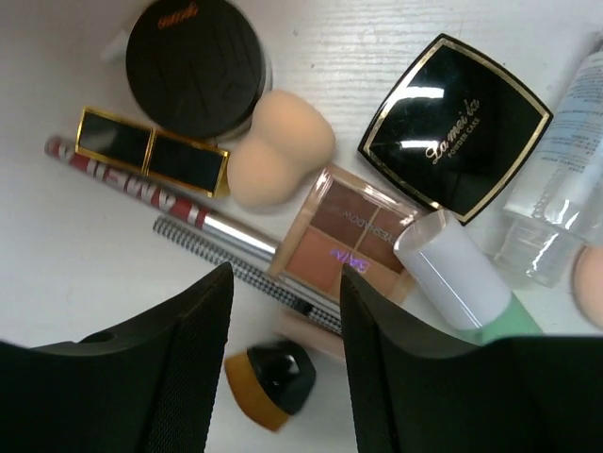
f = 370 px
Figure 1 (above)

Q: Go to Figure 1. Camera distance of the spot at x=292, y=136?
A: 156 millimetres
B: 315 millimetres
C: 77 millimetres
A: A
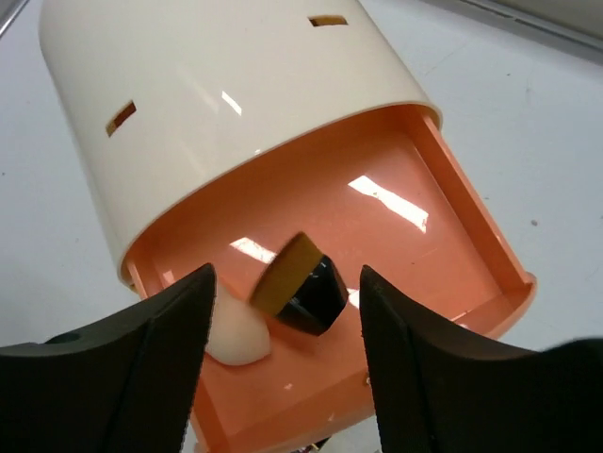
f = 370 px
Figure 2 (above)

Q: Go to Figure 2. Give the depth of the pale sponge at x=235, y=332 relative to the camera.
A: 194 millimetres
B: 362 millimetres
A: A
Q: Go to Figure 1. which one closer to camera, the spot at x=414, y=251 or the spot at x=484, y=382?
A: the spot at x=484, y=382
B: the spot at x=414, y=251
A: A
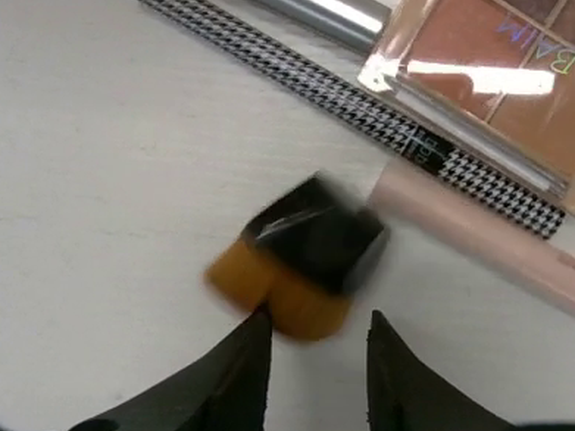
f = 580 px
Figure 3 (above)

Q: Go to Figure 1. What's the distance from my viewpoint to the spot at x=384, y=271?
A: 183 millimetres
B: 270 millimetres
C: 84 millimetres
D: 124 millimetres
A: A
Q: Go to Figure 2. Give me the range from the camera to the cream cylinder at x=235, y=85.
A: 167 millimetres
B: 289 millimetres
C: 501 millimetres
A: A
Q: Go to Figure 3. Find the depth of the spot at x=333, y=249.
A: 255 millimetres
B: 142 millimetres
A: B
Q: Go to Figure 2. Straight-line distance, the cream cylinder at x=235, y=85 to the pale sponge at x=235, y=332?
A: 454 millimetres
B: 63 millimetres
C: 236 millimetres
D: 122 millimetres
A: D
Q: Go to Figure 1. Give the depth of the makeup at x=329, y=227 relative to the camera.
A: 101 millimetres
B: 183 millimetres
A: B
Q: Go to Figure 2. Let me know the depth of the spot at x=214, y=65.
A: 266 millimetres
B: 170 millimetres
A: B
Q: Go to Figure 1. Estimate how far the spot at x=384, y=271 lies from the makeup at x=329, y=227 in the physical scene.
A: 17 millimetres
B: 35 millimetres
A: B
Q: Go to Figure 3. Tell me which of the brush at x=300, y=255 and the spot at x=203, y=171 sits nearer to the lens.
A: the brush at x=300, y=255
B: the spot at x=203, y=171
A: A
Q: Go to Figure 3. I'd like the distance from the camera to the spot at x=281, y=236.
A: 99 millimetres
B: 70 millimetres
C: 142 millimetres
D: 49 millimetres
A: C
